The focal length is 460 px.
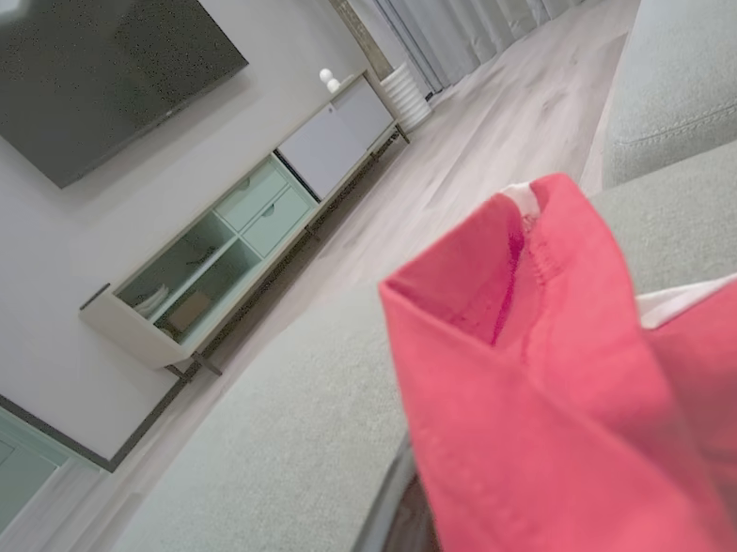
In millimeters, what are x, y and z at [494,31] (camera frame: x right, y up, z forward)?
(910, 1753, 3426)

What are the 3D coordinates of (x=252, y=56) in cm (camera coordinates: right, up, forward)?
(-60.9, 118.4, 284.4)

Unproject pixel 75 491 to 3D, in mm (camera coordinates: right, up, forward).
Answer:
(-1169, -870, 1985)

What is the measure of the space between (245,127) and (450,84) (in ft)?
6.077

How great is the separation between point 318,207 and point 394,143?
109.2 centimetres

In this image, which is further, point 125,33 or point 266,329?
point 125,33

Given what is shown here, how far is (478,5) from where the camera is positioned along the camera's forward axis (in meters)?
3.378

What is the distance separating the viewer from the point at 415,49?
12.377 feet

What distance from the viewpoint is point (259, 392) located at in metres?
0.466

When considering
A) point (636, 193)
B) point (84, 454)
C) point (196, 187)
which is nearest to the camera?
point (636, 193)

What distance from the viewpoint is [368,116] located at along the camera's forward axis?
9.471 feet

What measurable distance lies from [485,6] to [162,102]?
2.290 meters

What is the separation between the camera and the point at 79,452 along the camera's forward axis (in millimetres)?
1873

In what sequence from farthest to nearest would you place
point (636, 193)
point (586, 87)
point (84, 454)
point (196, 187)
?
point (196, 187)
point (84, 454)
point (586, 87)
point (636, 193)

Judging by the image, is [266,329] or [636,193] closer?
[636,193]

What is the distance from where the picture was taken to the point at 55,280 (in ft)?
6.522

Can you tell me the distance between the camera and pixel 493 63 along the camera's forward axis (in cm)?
328.3

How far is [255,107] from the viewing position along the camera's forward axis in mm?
2770

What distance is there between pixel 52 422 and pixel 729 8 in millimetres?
2230

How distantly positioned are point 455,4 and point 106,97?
2411 mm

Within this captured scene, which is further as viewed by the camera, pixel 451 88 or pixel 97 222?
pixel 451 88

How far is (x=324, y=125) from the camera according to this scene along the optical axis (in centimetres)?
264.0

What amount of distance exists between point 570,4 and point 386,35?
132.3 centimetres
